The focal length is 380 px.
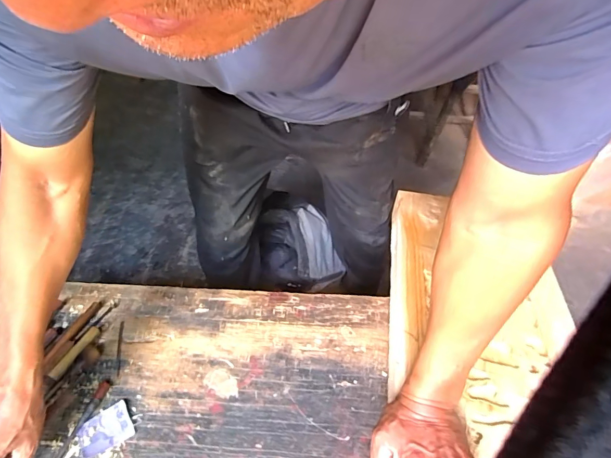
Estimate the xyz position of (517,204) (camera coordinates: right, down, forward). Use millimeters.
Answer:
(161, -18, 330)

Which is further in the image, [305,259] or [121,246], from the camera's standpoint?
[121,246]

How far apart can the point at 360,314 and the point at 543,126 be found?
48.7 centimetres

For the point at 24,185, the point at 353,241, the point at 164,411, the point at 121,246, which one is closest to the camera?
the point at 24,185

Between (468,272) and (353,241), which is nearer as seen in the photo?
(468,272)

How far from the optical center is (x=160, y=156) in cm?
230.3

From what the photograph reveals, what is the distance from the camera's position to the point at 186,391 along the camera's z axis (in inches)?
21.80

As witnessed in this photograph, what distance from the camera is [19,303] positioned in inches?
14.86

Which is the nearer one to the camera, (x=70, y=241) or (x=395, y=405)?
(x=70, y=241)

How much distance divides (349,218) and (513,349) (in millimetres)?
423

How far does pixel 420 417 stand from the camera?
18.17 inches

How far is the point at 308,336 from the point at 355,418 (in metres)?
0.148

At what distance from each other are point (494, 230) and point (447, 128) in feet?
6.402

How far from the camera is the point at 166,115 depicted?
237.9cm

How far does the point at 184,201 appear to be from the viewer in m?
1.688

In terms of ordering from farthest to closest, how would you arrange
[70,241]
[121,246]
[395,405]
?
[121,246], [395,405], [70,241]

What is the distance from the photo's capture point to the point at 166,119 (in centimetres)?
237.2

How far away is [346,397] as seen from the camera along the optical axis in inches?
22.74

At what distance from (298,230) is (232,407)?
2.045 feet

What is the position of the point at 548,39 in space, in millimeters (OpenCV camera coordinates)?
(131, -104, 238)

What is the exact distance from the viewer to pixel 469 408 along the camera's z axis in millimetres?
527

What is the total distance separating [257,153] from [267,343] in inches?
13.51

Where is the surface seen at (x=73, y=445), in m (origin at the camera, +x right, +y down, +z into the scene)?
(-0.320, 0.300, 0.476)
